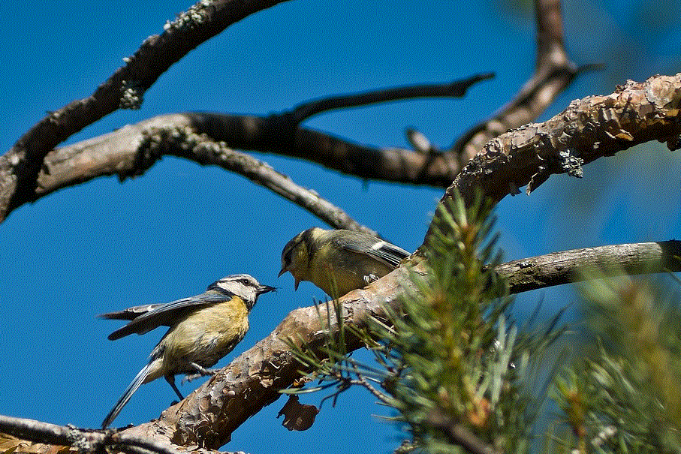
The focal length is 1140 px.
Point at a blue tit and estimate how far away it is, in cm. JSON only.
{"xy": [188, 332], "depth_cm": 58.2}
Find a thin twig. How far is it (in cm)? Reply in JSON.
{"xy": [257, 176], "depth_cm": 57.9}
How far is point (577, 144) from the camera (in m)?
0.403
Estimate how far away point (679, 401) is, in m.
0.270
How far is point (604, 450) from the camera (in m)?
0.301
